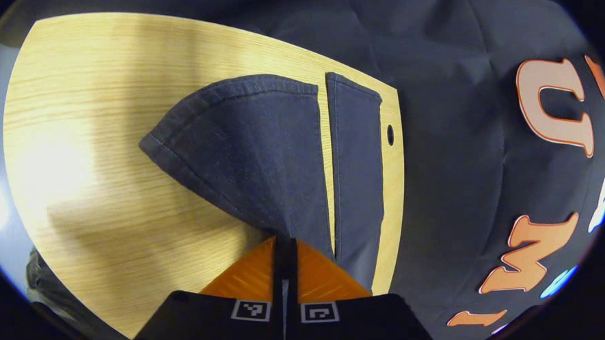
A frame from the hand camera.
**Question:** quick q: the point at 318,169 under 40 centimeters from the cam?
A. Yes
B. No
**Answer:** A.

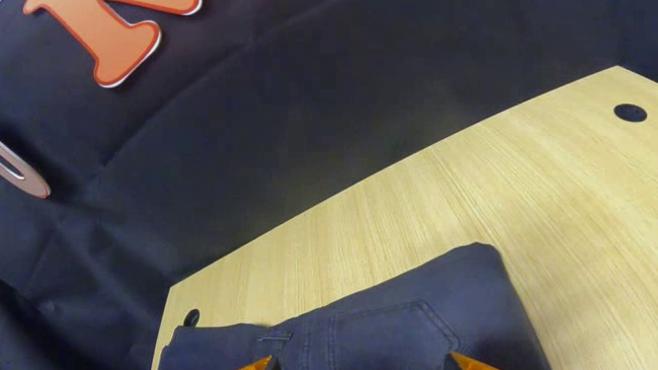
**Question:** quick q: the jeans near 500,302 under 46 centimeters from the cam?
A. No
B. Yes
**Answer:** B.

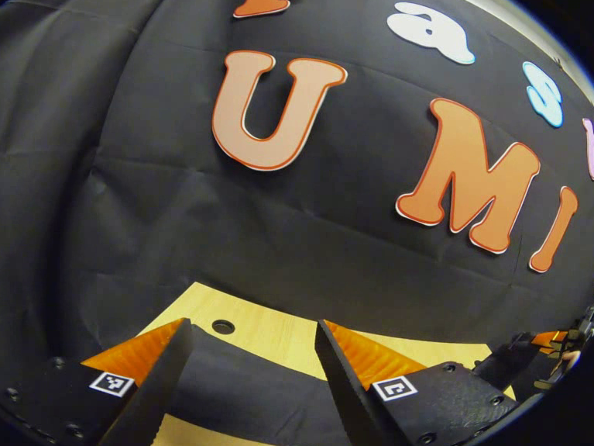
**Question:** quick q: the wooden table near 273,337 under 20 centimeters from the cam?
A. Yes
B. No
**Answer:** B.

